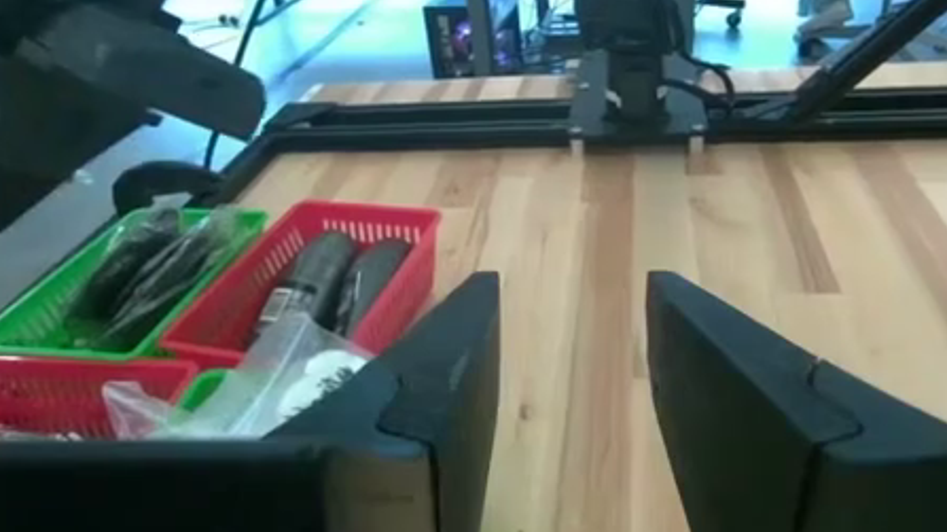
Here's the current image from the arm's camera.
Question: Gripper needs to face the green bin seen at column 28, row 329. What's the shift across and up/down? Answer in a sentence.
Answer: The planar move that aligns the end effector with the green bin seen at column 28, row 329 is 12.1 inches left and 6.6 inches down.

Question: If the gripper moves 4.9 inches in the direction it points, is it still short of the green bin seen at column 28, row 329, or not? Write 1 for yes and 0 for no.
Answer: 1

